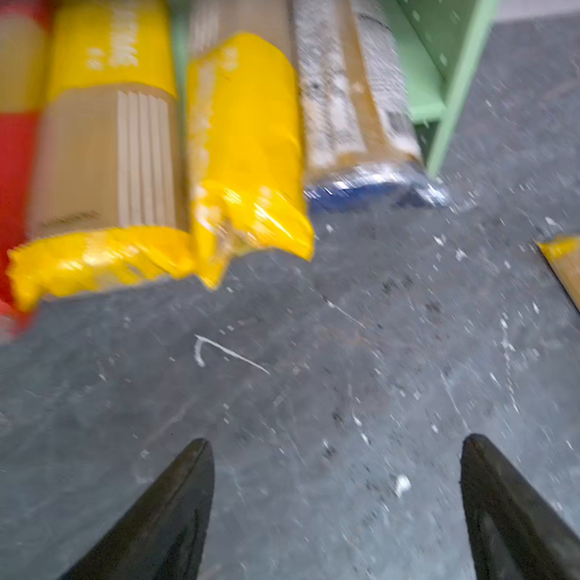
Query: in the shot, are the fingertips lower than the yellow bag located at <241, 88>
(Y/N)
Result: Y
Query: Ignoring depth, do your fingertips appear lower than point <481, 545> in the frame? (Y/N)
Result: N
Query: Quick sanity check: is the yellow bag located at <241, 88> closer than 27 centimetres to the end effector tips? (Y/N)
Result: Y
